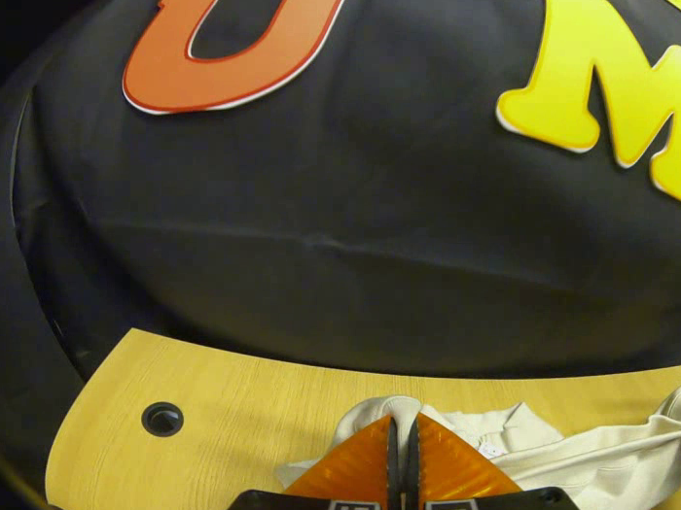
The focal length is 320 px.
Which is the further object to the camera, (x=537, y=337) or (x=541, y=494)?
(x=537, y=337)

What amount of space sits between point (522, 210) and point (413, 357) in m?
0.230

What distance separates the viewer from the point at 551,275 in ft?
0.907

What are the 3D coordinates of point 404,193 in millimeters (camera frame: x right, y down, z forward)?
(54, -62, 266)

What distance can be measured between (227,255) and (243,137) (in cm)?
13.4

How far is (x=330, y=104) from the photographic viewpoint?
0.243 m

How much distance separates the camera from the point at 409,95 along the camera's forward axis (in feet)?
0.755

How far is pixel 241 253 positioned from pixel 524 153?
0.291 m

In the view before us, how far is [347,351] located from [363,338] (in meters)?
0.030

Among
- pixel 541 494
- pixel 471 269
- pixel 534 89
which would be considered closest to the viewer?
pixel 541 494

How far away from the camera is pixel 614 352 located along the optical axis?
324 millimetres

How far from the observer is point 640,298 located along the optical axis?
0.897 feet

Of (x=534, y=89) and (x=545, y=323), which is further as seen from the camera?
(x=545, y=323)

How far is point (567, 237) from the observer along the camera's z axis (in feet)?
0.838

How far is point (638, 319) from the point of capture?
0.290 meters

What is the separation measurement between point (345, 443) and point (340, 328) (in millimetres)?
235

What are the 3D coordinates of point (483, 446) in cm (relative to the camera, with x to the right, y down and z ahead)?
(13.7, 22.4, 23.7)

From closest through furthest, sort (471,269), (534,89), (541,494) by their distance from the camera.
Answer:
(541,494) < (534,89) < (471,269)

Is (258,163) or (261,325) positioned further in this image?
(261,325)

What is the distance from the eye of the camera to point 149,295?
357 millimetres

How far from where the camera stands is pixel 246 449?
232 mm

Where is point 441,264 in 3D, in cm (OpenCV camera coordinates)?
(9.7, 1.0, 28.9)

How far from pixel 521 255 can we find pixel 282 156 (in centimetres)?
25.3
